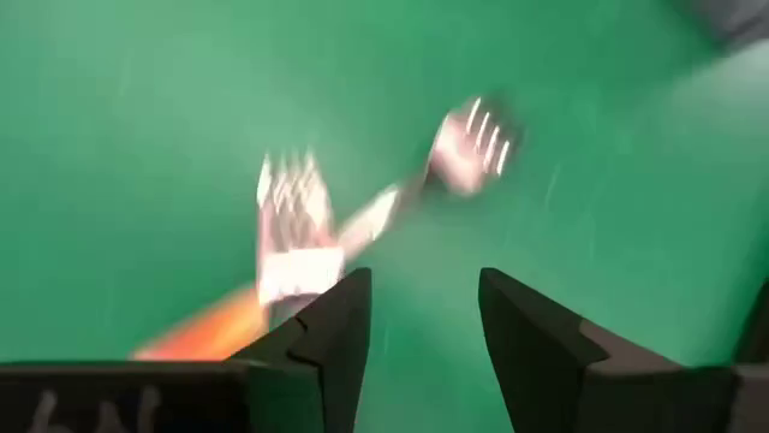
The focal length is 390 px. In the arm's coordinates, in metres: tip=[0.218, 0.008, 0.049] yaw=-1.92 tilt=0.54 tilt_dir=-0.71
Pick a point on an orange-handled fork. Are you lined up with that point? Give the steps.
Orange-handled fork: pixel (216, 327)
Going straight down, the gripper lands at: (384, 280)
Error right in the picture ≈ -0.067 m
Error up in the picture ≈ -0.018 m
Picture right, in the arm's axes = (cos(yaw), sin(yaw)) = (cos(-1.92), sin(-1.92)) = (-0.342, -0.940)
Picture up, in the arm's axes = (-sin(yaw), cos(yaw)) = (0.940, -0.342)
Move = error right × picture right + error up × picture up = -0.067 × (-0.342, -0.940) + (-0.018) × (0.940, -0.342) = (0.006, 0.069) m
New position = tip + move = (0.218, 0.008) + (0.006, 0.069) = (0.224, 0.077) m
Length of the move = √(0.006² + 0.069²) = 0.069 m
Lined up (within 0.02 m)? 0.069 ≥ 0.02, so no
